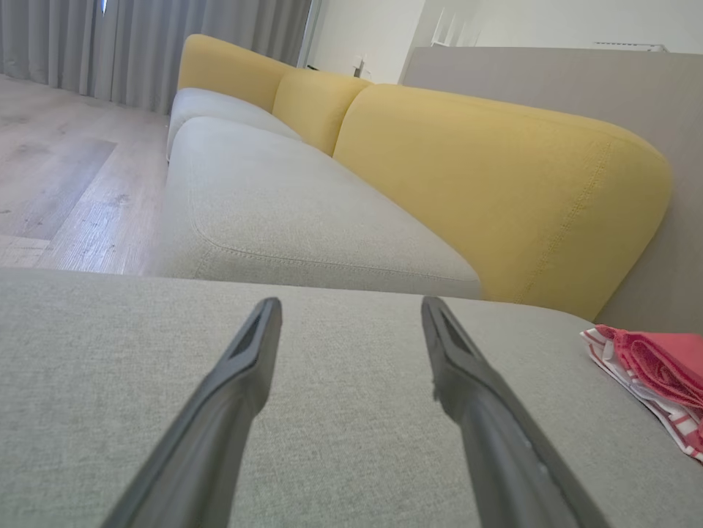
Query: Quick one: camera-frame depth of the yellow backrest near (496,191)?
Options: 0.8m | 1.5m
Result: 0.8m
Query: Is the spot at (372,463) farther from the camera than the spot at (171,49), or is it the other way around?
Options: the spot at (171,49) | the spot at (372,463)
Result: the spot at (171,49)
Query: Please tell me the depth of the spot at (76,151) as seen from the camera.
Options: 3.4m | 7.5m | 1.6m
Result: 1.6m
